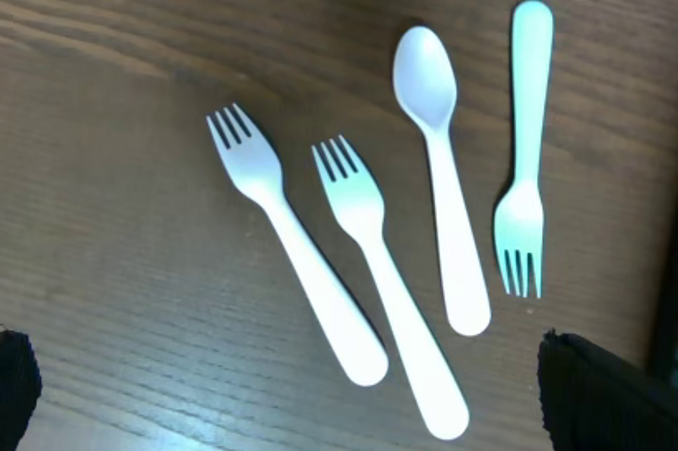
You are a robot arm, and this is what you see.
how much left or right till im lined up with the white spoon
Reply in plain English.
8.6 cm right, approximately.

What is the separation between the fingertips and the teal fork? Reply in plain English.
Roughly 23.6 cm.

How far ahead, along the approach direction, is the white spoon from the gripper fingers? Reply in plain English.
18.3 cm ahead.

